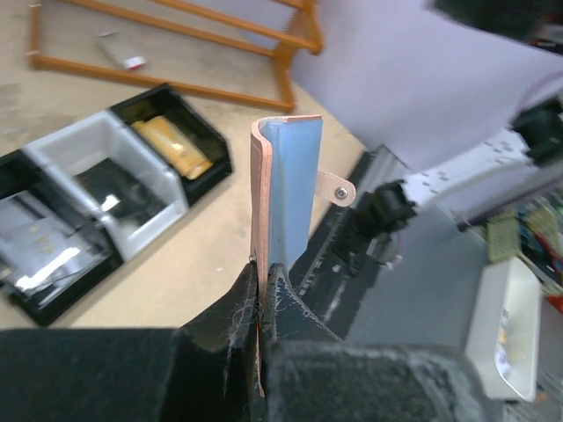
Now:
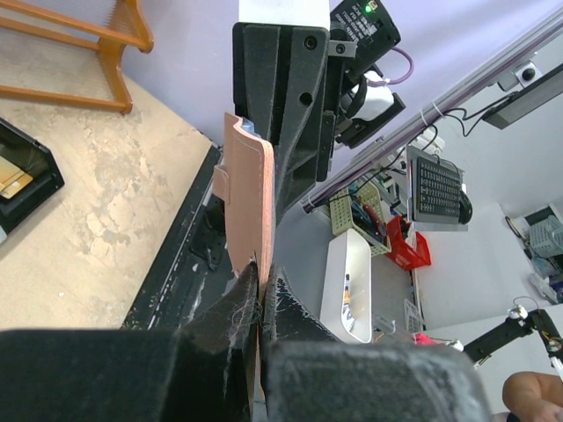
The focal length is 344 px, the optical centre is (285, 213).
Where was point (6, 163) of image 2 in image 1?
[195, 150]
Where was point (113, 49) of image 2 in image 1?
[285, 55]
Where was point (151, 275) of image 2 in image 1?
[295, 268]
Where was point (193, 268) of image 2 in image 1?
[334, 269]
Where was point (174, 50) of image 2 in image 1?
[340, 54]
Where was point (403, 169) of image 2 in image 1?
out of view
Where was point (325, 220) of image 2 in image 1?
[481, 243]
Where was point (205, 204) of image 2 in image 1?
[353, 207]
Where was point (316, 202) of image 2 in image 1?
[474, 222]
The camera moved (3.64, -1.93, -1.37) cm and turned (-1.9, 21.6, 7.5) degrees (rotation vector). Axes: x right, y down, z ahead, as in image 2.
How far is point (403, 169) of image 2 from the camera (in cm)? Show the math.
Same point in image 1: out of view, so can't triangulate
Depth by eye ≈ 93.9 cm
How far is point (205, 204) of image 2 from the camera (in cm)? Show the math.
Same point in image 1: (353, 207)
Lens distortion: small
Corrected for the turn = (353, 207) rotated by (1.9, -21.6, -7.5) degrees = (220, 195)
Disparity in x = 220 − 205 = 15 px
Pixels from centre = 220 − 285 = -65 px
Depth = (focal length × move right − pixels from centre × move ahead) / disparity = (344 × 3.64 − (-65) × (-1.37)) / 15 = (1252.16 − 89.05) / 15 = 1163.11 / 15 = 77.5 cm
